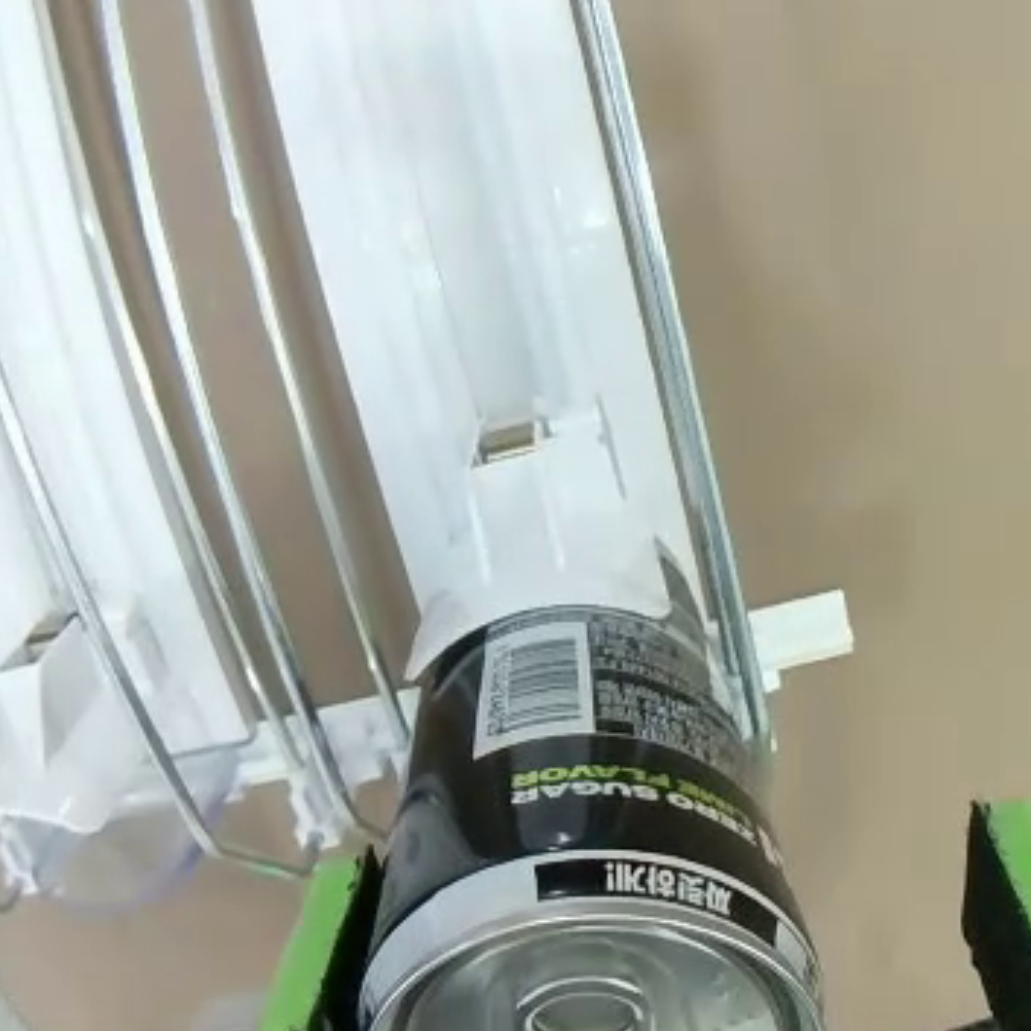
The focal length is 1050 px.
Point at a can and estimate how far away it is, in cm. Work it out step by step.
Location: (594, 1029)
Opposite edges: (378, 921), (789, 894)
Size in the image = sqrt((789 - 378)^2 + (921 - 894)^2) = 412 px
True size: about 4.7 cm
Depth = focal length * true size / size in the image = 1050 * 4.7 / 412 = 12.0 cm
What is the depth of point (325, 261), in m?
0.213
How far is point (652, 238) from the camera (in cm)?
22.0
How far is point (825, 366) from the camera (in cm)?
23.7
